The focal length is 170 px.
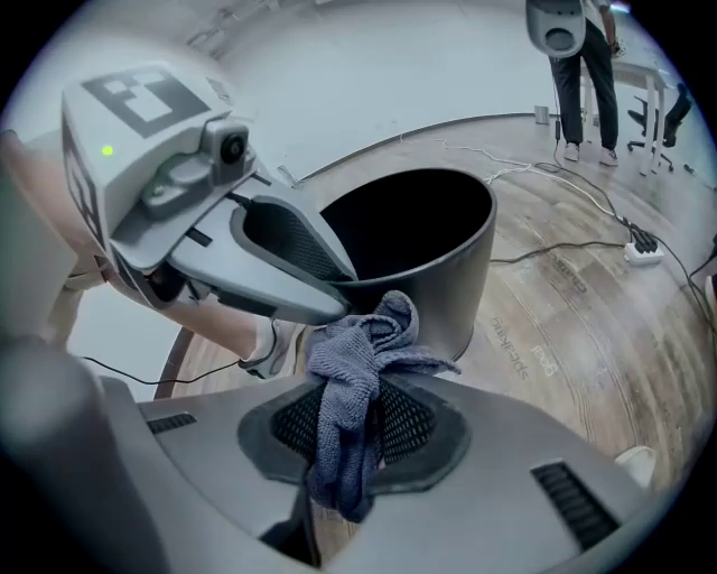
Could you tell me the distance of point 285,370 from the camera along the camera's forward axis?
1.127 ft

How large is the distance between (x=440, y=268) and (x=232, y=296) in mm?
126

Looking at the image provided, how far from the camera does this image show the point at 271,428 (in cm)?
4.3

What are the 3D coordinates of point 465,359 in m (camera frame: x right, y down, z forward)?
(0.187, 0.130, 0.247)

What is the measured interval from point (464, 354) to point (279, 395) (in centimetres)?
30.2

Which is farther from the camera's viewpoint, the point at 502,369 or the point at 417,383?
the point at 502,369

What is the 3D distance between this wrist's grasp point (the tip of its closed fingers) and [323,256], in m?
0.075

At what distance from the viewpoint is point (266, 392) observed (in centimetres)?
6.3

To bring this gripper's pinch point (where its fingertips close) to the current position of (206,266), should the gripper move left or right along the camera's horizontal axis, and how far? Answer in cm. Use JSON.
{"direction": "left", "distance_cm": 5.9}

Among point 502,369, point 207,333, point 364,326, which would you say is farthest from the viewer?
point 207,333

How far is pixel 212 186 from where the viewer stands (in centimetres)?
6.9

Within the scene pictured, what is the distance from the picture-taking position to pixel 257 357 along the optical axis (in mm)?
296

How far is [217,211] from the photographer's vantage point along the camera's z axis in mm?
71

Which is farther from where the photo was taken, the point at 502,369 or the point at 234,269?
the point at 502,369

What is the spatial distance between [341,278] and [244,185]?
90 mm

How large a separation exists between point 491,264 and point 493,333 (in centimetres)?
17.6

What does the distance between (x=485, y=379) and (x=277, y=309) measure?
31.4 centimetres

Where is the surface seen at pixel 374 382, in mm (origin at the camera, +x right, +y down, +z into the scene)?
(10, 54, 83)

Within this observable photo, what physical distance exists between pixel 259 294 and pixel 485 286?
40.1 cm

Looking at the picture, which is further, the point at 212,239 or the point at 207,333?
the point at 207,333

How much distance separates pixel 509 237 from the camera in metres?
0.356

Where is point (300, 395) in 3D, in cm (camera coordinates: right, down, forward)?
(-2.5, 4.9, 6.5)

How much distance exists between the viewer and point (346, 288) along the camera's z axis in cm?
10.9

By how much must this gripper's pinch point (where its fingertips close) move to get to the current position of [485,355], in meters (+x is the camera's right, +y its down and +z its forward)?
(0.227, 0.071, 0.128)

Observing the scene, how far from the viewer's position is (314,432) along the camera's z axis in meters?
0.073

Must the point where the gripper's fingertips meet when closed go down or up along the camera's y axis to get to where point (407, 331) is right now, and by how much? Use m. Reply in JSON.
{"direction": "up", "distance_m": 0.024}

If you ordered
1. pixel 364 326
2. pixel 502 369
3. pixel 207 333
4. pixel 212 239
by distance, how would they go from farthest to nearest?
pixel 207 333, pixel 502 369, pixel 364 326, pixel 212 239
